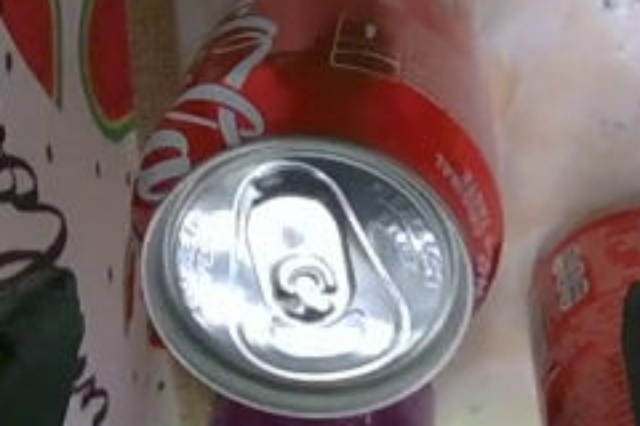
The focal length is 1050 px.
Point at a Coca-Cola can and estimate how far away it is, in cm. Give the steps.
Position in the image: (316, 216)
Edge pixels: (135, 190), (490, 148)
Apparent size = sqrt((490 - 135)^2 + (190 - 148)^2) = 357 px
Actual size: about 6.0 cm
Distance = focal length * actual size / apparent size = 1050 * 6.0 / 357 = 17.6 cm
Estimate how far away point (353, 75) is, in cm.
17.0
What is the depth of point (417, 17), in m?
0.199
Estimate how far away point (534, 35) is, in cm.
27.0
